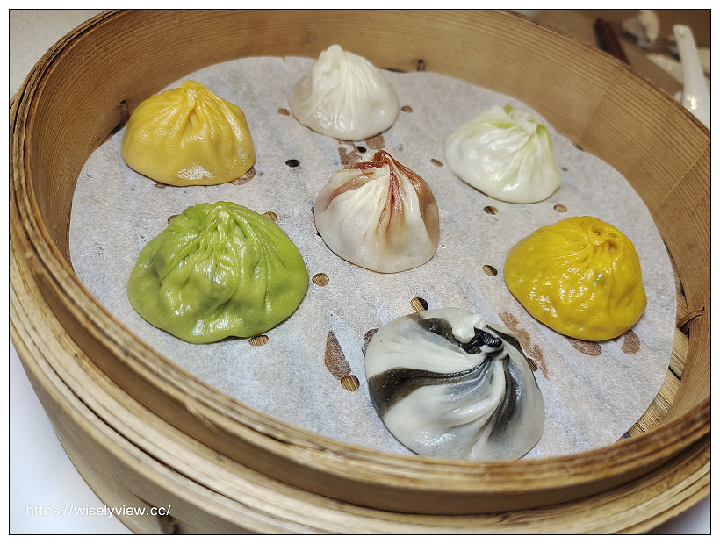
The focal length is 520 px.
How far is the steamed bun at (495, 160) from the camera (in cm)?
22.3
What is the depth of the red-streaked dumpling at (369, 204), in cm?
18.4
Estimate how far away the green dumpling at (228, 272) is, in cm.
15.4
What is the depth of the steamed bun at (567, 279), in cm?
18.1
